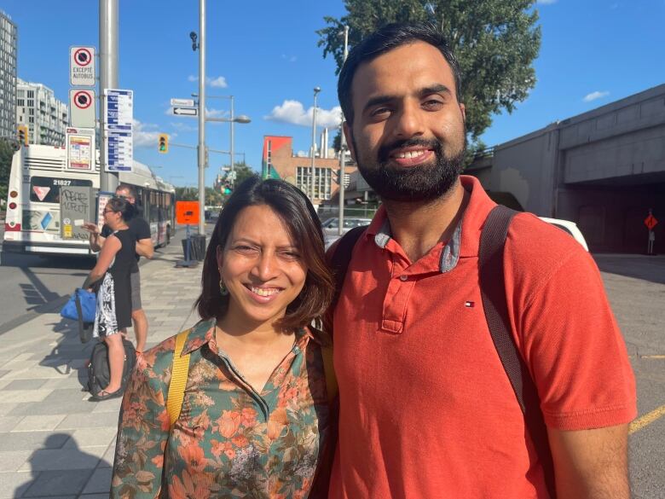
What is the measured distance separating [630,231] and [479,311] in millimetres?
27794

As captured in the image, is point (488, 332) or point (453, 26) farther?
point (453, 26)

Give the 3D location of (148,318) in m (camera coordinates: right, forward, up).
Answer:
(-2.96, 8.09, -1.11)

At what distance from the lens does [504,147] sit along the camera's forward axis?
1129 inches

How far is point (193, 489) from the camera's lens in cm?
162

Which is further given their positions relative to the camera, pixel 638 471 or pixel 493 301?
pixel 638 471

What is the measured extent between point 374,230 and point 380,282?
9.3 inches

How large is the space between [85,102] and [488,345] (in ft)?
23.8

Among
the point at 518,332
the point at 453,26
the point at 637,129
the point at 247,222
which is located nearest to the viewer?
the point at 518,332

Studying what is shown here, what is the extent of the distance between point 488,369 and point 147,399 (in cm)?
104

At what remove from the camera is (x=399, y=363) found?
1.35 meters

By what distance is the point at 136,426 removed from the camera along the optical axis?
1596 millimetres

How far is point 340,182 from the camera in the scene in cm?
2238

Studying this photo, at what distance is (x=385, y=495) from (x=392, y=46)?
4.33 ft

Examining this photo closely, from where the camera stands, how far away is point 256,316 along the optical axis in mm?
1789

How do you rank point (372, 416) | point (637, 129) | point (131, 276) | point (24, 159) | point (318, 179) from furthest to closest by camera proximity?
1. point (318, 179)
2. point (637, 129)
3. point (24, 159)
4. point (131, 276)
5. point (372, 416)

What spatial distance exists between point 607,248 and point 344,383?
88.1ft

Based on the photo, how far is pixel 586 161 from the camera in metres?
21.5

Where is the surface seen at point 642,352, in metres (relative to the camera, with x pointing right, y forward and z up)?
(4.03, 6.53, -1.34)

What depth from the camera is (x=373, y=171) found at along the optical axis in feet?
5.19

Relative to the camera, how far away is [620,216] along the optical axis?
24.6m

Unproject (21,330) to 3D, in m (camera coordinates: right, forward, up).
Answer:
(-4.52, 7.31, -1.18)

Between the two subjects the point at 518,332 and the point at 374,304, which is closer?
the point at 518,332
